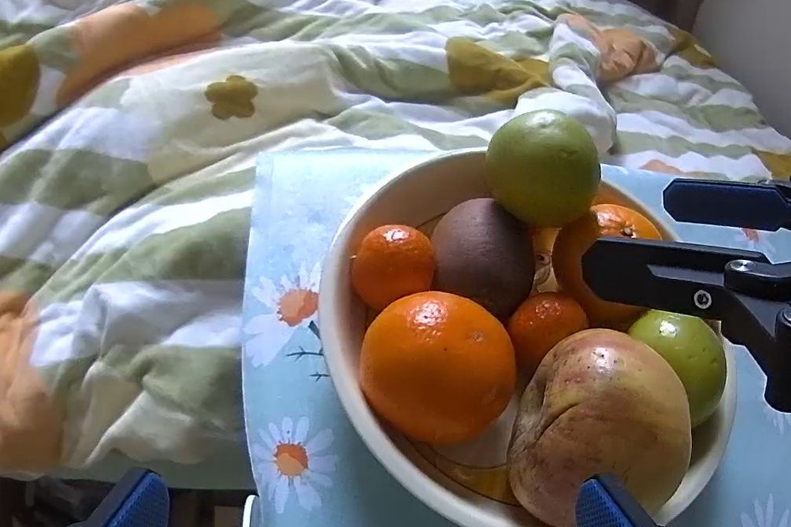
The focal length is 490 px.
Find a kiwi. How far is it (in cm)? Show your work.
Pixel: (484, 251)
Opposite edges: (435, 229), (533, 277)
Apparent size = √((533 − 435)² + (277 − 229)²) = 109 px
Real size ≈ 4.8 cm
Distance from the camera = focal length × real size ÷ apparent size = 490 × 4.8 ÷ 109 = 21.6 cm
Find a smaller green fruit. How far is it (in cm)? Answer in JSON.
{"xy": [685, 340], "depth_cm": 16.7}
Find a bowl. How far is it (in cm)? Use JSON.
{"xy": [493, 511], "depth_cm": 16.1}
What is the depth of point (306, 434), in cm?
19.7
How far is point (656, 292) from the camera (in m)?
0.110
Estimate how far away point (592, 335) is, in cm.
15.2
